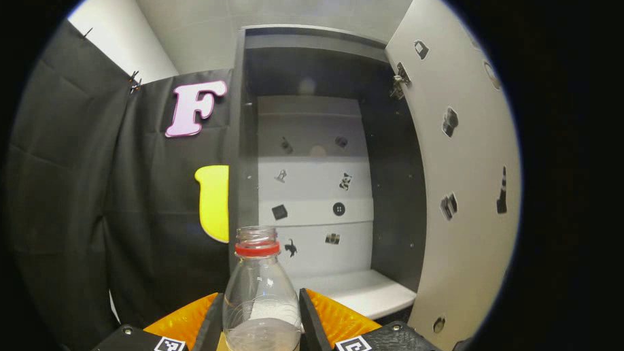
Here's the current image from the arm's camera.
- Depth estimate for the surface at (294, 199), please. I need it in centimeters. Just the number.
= 59.6
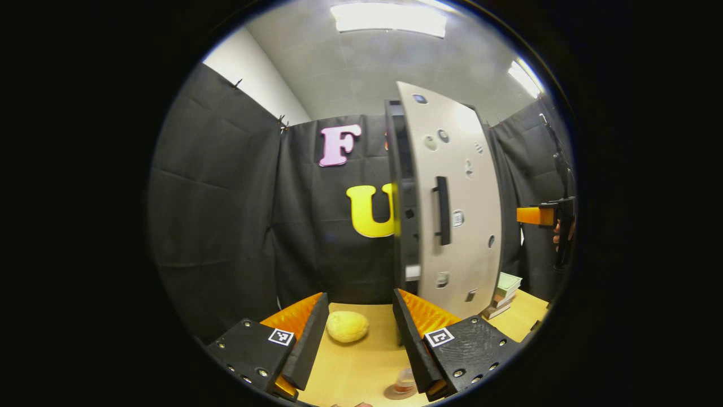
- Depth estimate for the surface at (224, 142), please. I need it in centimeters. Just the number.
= 80.9
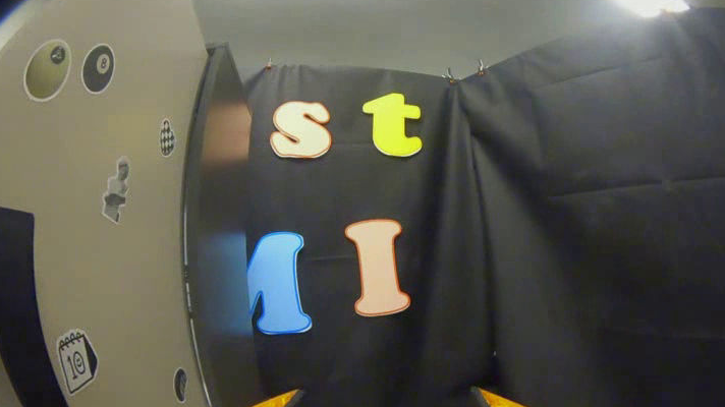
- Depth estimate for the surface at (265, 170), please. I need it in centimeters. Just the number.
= 87.3
